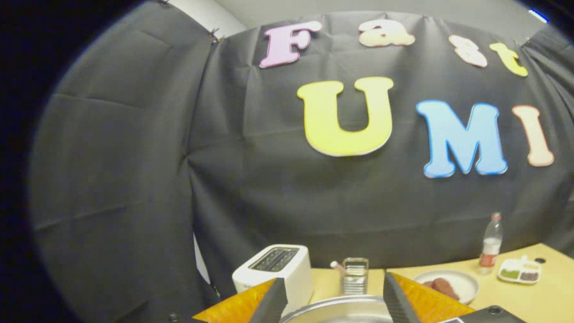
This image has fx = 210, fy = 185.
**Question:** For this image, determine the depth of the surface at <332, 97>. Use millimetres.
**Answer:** 692 mm.

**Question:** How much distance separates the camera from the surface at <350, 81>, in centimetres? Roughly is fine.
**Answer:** 70 cm.

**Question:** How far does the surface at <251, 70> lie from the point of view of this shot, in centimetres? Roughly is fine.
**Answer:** 86 cm.

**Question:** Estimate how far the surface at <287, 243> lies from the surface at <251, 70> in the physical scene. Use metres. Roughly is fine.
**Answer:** 0.85 m.

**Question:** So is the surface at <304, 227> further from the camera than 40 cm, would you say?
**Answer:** Yep.

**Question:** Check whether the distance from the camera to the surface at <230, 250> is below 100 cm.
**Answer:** Yep.

